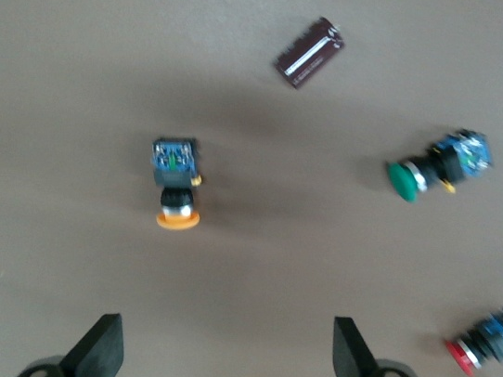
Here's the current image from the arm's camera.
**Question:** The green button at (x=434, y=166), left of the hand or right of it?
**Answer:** right

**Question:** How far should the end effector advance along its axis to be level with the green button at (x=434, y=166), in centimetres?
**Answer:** 15.6 cm

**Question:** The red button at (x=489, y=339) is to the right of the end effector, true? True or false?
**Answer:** true

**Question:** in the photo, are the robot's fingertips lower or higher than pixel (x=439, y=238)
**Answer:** lower

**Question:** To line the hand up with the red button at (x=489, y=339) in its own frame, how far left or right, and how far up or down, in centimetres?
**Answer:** 26.3 cm right, then 12.0 cm down

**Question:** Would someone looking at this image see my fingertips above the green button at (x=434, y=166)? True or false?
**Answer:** false

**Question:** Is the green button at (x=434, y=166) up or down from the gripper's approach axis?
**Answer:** up

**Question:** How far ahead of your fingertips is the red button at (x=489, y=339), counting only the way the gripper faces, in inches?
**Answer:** 7.9 in

